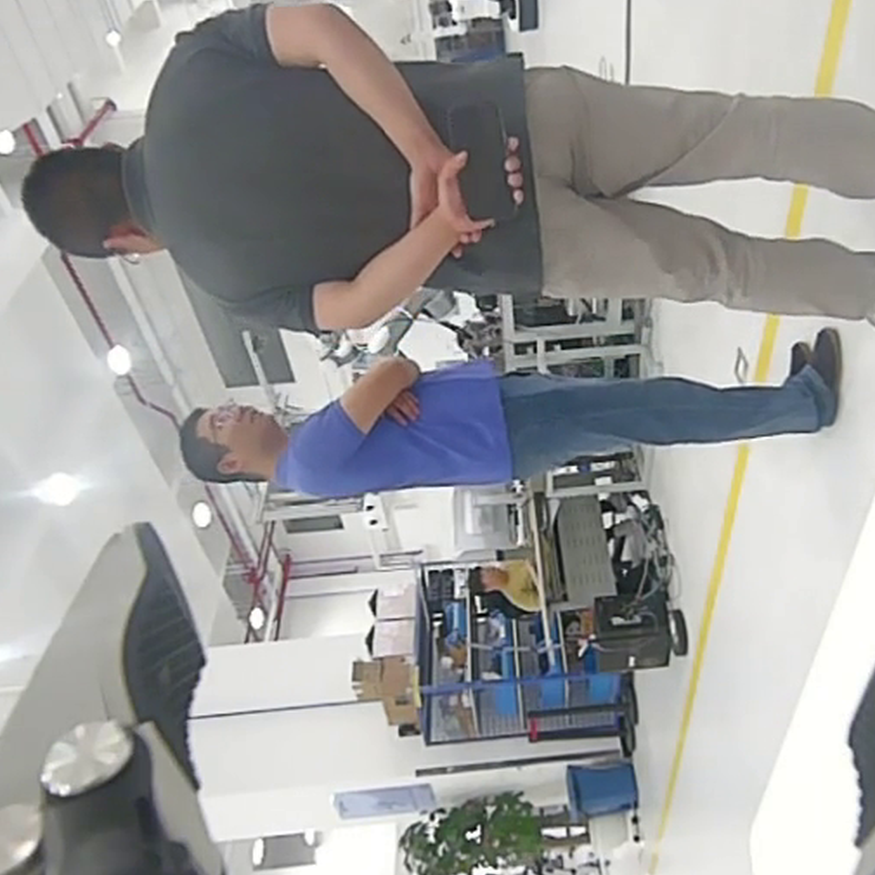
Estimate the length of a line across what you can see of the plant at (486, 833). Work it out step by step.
Actual size ≈ 111.9 cm
Edge pixels: (402, 857), (541, 819)
Size in the image = √((541 − 402)² + (857 − 819)²) = 144 px
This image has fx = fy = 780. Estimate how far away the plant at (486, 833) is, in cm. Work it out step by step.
Distance from the camera = focal length × actual size ÷ size in the image = 780 × 111.9 ÷ 144 = 606.1 cm
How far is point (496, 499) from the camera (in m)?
4.971
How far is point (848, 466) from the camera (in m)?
2.046
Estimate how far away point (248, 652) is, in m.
6.120
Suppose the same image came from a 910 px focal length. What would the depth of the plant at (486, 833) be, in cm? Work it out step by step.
Distance from the camera = focal length × actual size ÷ size in the image = 910 × 111.9 ÷ 144 = 707.1 cm
